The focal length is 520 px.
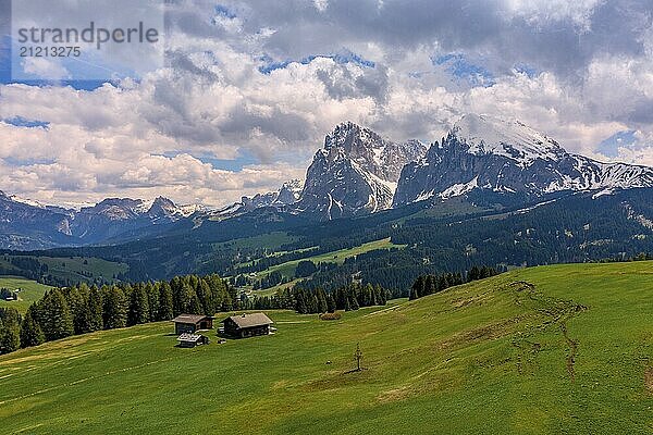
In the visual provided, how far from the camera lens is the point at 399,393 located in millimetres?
55094

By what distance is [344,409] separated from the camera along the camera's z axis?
53.1 meters

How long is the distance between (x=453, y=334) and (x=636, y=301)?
25.0m

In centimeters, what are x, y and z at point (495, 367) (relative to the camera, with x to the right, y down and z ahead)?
(1788, 1581, 5494)

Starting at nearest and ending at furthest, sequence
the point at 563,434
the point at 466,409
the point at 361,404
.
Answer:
the point at 563,434, the point at 466,409, the point at 361,404

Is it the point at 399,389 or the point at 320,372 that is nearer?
the point at 399,389

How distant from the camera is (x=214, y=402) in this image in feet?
211

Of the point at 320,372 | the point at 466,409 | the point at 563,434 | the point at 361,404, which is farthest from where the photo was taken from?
the point at 320,372

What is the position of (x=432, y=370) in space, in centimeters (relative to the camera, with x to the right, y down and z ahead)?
(1242, 1790, 6088)

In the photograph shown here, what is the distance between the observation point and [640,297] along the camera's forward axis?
7231 cm

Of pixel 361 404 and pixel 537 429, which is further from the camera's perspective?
pixel 361 404

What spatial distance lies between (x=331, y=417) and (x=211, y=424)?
13.5m

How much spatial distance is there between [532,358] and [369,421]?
19.4m

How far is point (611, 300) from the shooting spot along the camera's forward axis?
74.6 m

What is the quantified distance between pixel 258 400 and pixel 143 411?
14792 millimetres

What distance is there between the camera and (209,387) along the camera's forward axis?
7294 centimetres

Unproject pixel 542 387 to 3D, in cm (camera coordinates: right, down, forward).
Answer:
(1919, 1513, 4619)

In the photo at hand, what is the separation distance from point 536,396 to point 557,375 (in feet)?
17.1

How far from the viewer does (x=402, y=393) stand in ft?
180

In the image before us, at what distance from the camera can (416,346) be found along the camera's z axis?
78.2 meters

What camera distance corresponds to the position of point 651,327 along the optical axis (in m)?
56.1

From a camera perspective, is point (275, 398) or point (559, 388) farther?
point (275, 398)

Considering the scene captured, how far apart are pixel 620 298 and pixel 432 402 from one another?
4125 cm
